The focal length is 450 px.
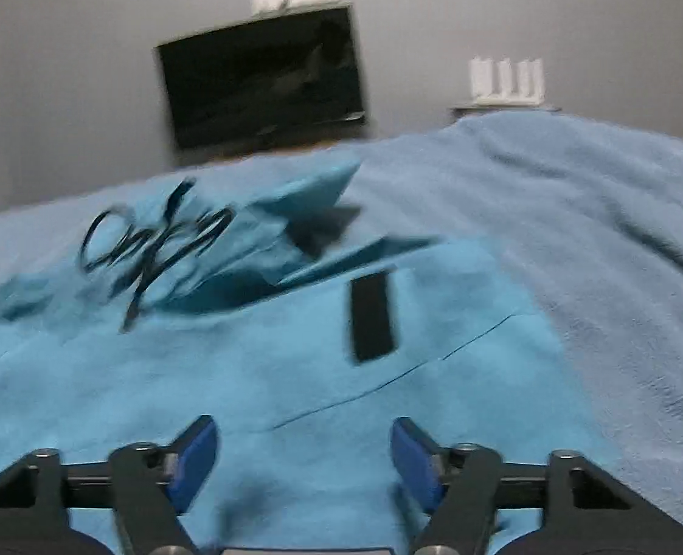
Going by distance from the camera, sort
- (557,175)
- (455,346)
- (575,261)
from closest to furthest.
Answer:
(455,346)
(575,261)
(557,175)

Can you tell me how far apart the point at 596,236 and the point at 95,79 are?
210.0cm

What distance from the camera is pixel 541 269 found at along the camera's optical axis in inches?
14.62

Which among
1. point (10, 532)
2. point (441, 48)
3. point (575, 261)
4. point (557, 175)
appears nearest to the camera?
point (10, 532)

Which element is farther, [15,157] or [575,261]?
[15,157]

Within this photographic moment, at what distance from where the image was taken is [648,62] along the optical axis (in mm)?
1437

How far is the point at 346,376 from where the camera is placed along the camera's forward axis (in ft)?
0.81

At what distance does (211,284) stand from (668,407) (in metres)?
0.34

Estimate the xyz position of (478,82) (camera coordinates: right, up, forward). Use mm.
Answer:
(550, 770, 1600)

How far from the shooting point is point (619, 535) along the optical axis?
0.169 feet

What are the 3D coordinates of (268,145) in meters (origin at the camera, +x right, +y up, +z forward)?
(-0.277, 0.515, 1.678)

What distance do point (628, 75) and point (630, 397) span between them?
1893 millimetres

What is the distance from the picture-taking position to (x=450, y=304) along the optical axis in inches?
11.62

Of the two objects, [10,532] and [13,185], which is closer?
[10,532]

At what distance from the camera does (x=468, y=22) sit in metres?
1.51

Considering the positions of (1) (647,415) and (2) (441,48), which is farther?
(2) (441,48)

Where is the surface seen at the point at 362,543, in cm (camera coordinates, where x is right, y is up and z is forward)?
(1.0, -10.6, 15.8)

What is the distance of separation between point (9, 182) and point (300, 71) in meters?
1.57

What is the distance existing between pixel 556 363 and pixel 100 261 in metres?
0.42

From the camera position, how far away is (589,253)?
1.275ft

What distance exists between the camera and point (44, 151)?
6.076 feet

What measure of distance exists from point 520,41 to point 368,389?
1769 millimetres

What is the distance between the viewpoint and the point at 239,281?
0.35m
